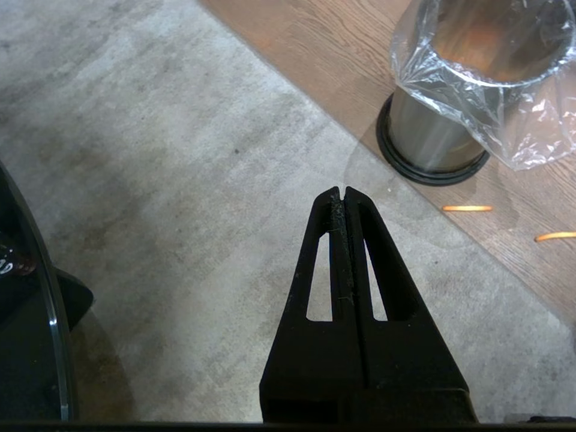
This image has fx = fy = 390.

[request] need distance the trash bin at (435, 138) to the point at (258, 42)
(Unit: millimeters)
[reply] 486
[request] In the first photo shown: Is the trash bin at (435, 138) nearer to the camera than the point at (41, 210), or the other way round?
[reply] trash bin at (435, 138)
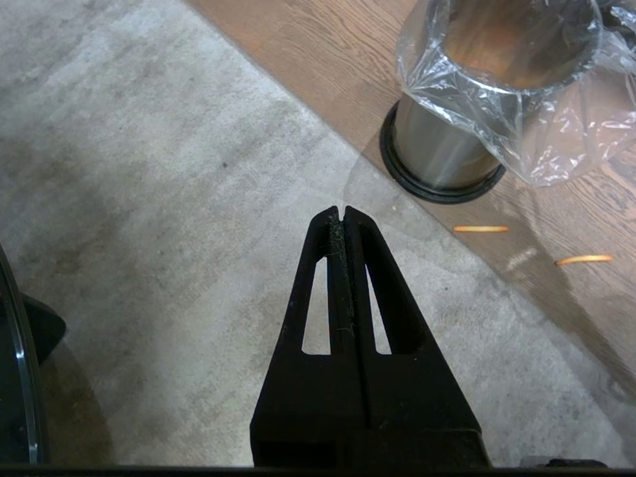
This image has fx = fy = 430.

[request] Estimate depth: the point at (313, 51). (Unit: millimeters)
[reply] 885
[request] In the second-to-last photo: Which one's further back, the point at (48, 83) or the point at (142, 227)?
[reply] point at (48, 83)
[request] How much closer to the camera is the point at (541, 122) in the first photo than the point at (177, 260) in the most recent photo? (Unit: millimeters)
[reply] 271
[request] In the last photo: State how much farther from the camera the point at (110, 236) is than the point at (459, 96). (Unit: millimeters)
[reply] 279
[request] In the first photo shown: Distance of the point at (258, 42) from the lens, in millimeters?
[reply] 906
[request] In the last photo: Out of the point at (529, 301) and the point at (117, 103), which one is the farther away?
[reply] point at (117, 103)
